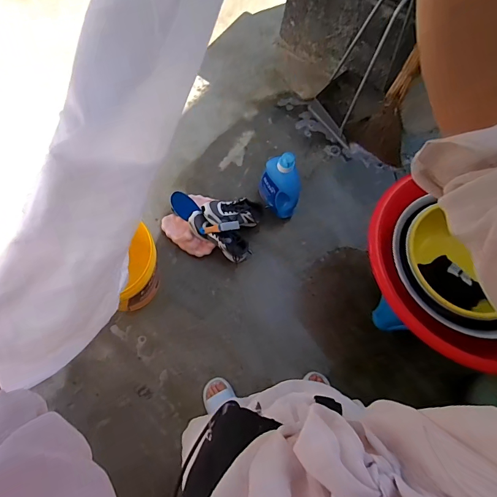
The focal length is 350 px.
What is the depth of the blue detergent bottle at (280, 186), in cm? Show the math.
Edge pixels: (273, 157), (287, 219)
Actual size across the line of sight ≈ 26.4 cm
Size in the image = √((287 − 273)² + (219 − 157)²) = 64 px
Depth = focal length × actual size / size in the image = 350 × 26.4 / 64 = 144.4 cm
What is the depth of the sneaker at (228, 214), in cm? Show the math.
Edge pixels: (203, 215), (262, 211)
Actual size across the line of sight ≈ 24.2 cm
Size in the image = √((262 − 203)² + (215 − 211)²) = 59 px
Depth = focal length × actual size / size in the image = 350 × 24.2 / 59 = 143.6 cm
